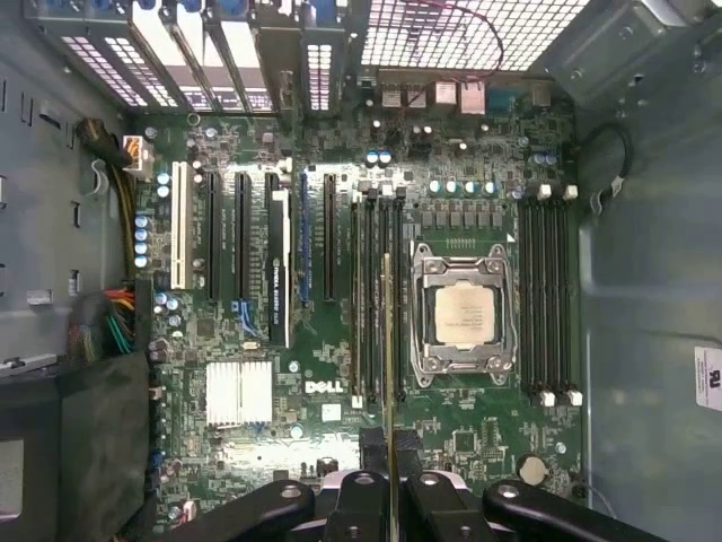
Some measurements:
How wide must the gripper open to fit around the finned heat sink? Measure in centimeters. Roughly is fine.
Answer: 4 cm
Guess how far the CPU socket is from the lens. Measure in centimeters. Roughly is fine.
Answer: 32 cm
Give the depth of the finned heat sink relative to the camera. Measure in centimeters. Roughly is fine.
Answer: 30 cm
